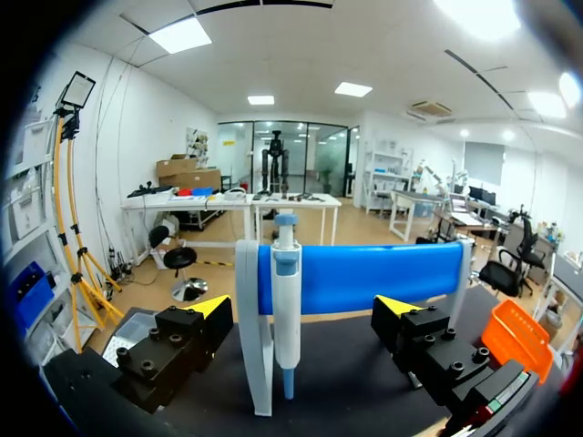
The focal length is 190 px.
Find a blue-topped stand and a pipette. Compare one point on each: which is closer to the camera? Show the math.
Blue-topped stand: at (364, 273), depth ≈ 18.2 cm
Pipette: at (285, 300), depth ≈ 14.4 cm
Comparison: 14.4 < 18.2
Closer to the camera: pipette
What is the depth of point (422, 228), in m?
3.401
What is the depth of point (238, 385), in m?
0.241
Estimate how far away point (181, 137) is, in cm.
296.5
